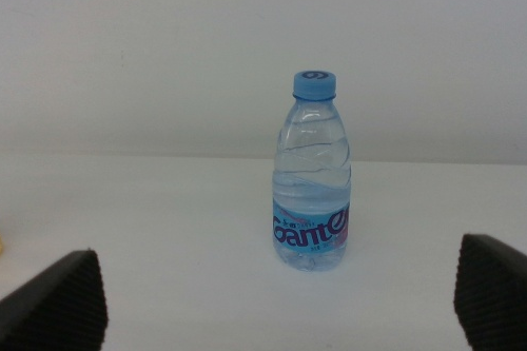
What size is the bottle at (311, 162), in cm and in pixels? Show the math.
Real span ≈ 16.0 cm
Opposite edges: (311, 71), (311, 270)
Span in the image = 270 - 71 = 199 px
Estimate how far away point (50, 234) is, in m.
0.457
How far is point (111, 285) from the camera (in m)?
0.391
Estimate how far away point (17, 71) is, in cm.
63.7
